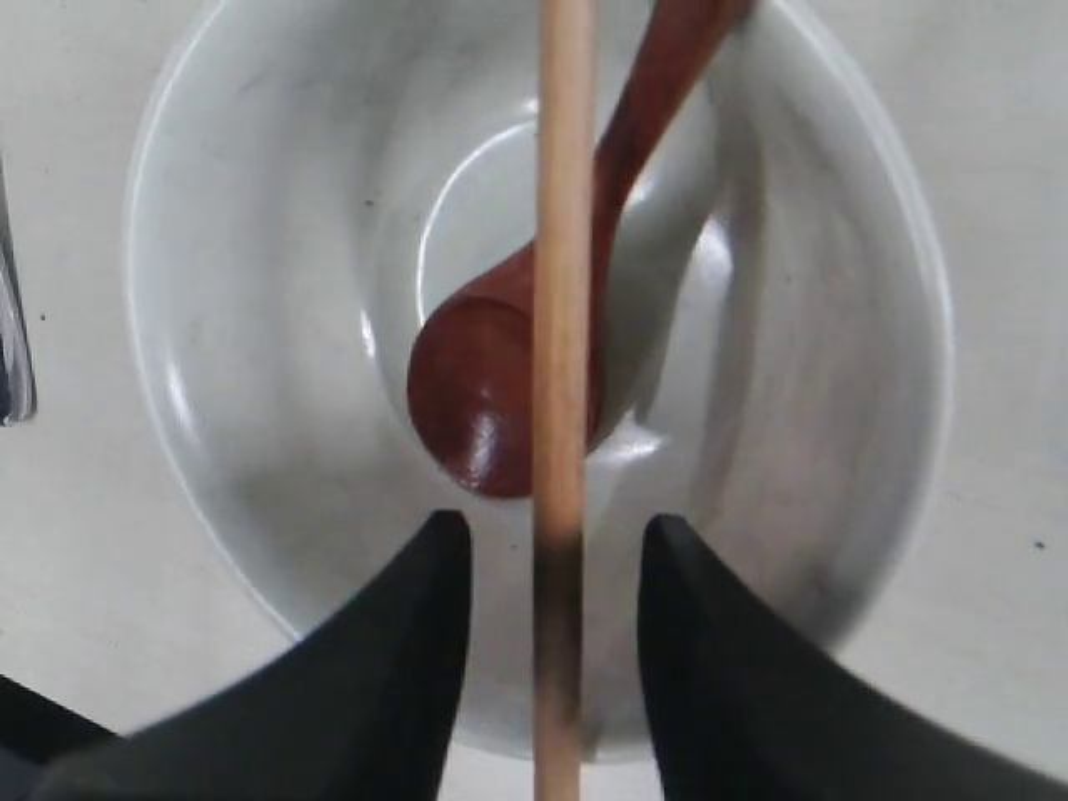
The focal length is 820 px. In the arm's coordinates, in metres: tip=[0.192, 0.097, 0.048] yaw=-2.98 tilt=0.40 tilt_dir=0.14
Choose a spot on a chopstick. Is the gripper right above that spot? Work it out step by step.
Chopstick: at (564, 251)
Where the gripper would land: (638, 453)
Offset right in the picture ~ 0.004 m
Offset up in the picture ~ 0.053 m
Picture right, in the arm's axes = (cos(yaw), sin(yaw)) = (cos(-2.98), sin(-2.98)) = (-0.987, -0.161)
Picture up, in the arm's axes = (-sin(yaw), cos(yaw)) = (0.161, -0.987)
Move = offset right * picture right + offset up * picture up = 0.004 * (-0.987, -0.161) + 0.053 * (0.161, -0.987) = (0.005, -0.053) m
New position = tip + move = (0.192, 0.097) + (0.005, -0.053) = (0.197, 0.044) m
Length of the move = sqrt(0.005**2 + (-0.053)**2) = 0.053 m
Lined up (within 0.02 m)? 0.053 >= 0.02, so no
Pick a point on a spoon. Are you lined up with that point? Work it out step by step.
Spoon: at (484, 392)
Where the gripper would land: (638, 453)
Offset right in the picture ~ -0.025 m
Offset up in the picture ~ 0.016 m
Picture right, in the arm's axes = (cos(yaw), sin(yaw)) = (cos(-2.98), sin(-2.98)) = (-0.987, -0.161)
Picture up, in the arm's axes = (-sin(yaw), cos(yaw)) = (0.161, -0.987)
Move = offset right * picture right + offset up * picture up = -0.025 * (-0.987, -0.161) + 0.016 * (0.161, -0.987) = (0.027, -0.012) m
New position = tip + move = (0.192, 0.097) + (0.027, -0.012) = (0.219, 0.085) m
Length of the move = sqrt(0.027**2 + (-0.012)**2) = 0.030 m
Lined up (within 0.02 m)? 0.030 >= 0.02, so no
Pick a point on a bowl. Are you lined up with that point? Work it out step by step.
Bowl: at (251, 334)
Where the gripper would land: (638, 453)
Offset right in the picture ~ -0.069 m
Offset up in the picture ~ 0.023 m
Picture right, in the arm's axes = (cos(yaw), sin(yaw)) = (cos(-2.98), sin(-2.98)) = (-0.987, -0.161)
Picture up, in the arm's axes = (-sin(yaw), cos(yaw)) = (0.161, -0.987)
Move = offset right * picture right + offset up * picture up = -0.069 * (-0.987, -0.161) + 0.023 * (0.161, -0.987) = (0.072, -0.012) m
New position = tip + move = (0.192, 0.097) + (0.072, -0.012) = (0.264, 0.085) m
Length of the move = sqrt(0.072**2 + (-0.012)**2) = 0.073 m
Lined up (within 0.02 m)? 0.073 >= 0.02, so no
